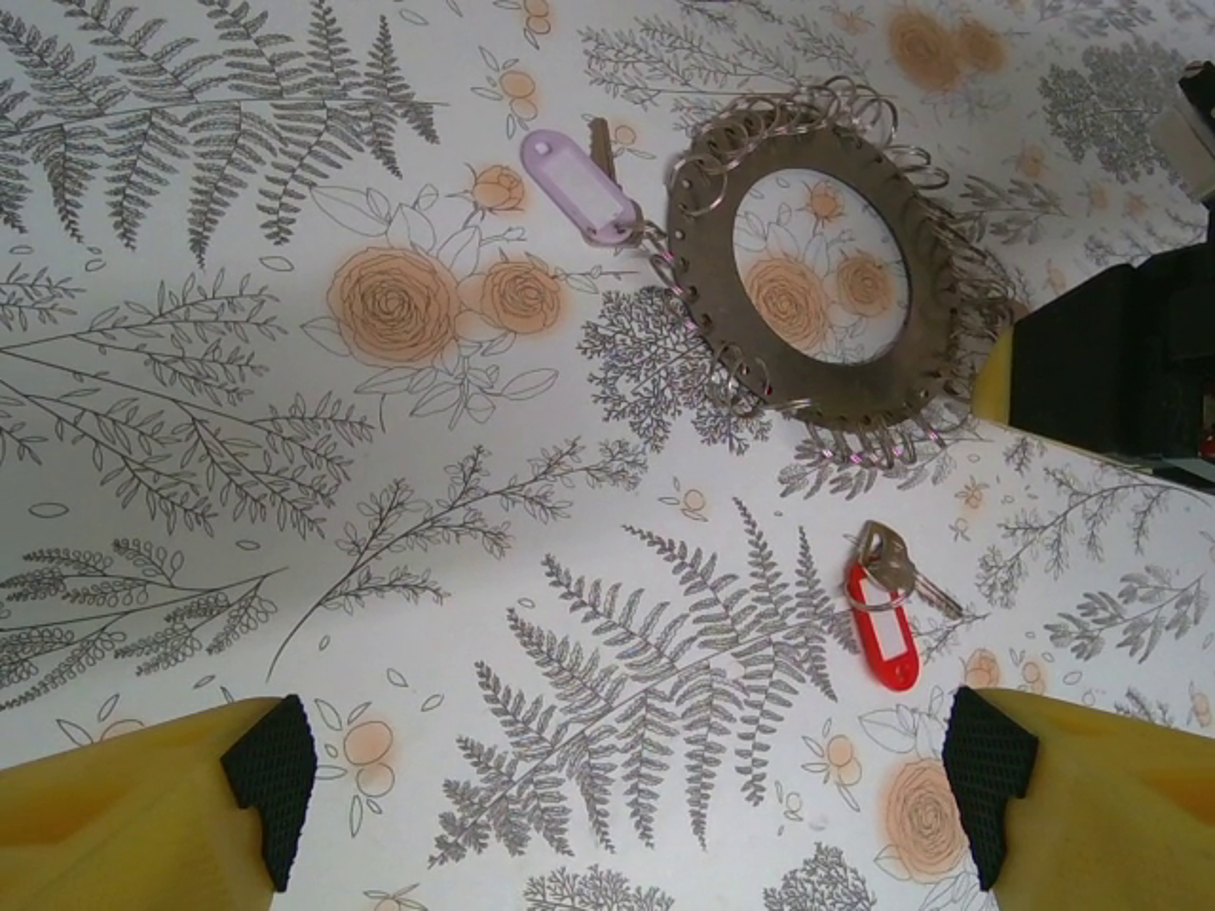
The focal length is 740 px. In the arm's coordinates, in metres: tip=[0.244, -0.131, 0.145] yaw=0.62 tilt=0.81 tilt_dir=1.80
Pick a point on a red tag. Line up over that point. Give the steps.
Red tag: at (887, 640)
Where the gripper would land: (454, 696)
Error right in the picture ≈ 0.156 m
Error up in the picture ≈ 0.017 m
Picture right, in the arm's axes = (cos(yaw), sin(yaw)) = (cos(0.62), sin(0.62)) = (0.814, 0.581)
Picture up, in the arm's axes = (-sin(yaw), cos(yaw)) = (-0.581, 0.814)
Move = error right × picture right + error up × picture up = 0.156 × (0.814, 0.581) + 0.017 × (-0.581, 0.814) = (0.117, 0.104) m
Goal = tip + move = (0.244, -0.131) + (0.117, 0.104) = (0.361, -0.027) m
Length of the move = √(0.117² + 0.104²) = 0.157 m
Lined up to begin with (within 0.02 m)? 0.157 ≥ 0.02, so no
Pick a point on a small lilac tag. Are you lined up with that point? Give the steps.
Small lilac tag: at (559, 166)
Where the gripper would land: (454, 696)
Error right in the picture ≈ 0.027 m
Error up in the picture ≈ 0.181 m
Picture right, in the arm's axes = (cos(yaw), sin(yaw)) = (cos(0.62), sin(0.62)) = (0.814, 0.581)
Picture up, in the arm's axes = (-sin(yaw), cos(yaw)) = (-0.581, 0.814)
Move = error right × picture right + error up × picture up = 0.027 × (0.814, 0.581) + 0.181 × (-0.581, 0.814) = (-0.083, 0.163) m
Goal = tip + move = (0.244, -0.131) + (-0.083, 0.163) = (0.161, 0.032) m
Length of the move = √((-0.083)² + 0.163²) = 0.183 m
Lined up (within 0.02 m)? 0.183 ≥ 0.02, so no
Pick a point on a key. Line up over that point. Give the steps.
Key: at (600, 133)
Where the gripper would land: (454, 696)
Error right in the picture ≈ 0.043 m
Error up in the picture ≈ 0.199 m
Picture right, in the arm's axes = (cos(yaw), sin(yaw)) = (cos(0.62), sin(0.62)) = (0.814, 0.581)
Picture up, in the arm's axes = (-sin(yaw), cos(yaw)) = (-0.581, 0.814)
Move = error right × picture right + error up × picture up = 0.043 × (0.814, 0.581) + 0.199 × (-0.581, 0.814) = (-0.081, 0.187) m
Goal = tip + move = (0.244, -0.131) + (-0.081, 0.187) = (0.163, 0.056) m
Length of the move = √((-0.081)² + 0.187²) = 0.204 m
Lined up to begin with (within 0.02 m)? 0.204 ≥ 0.02, so no
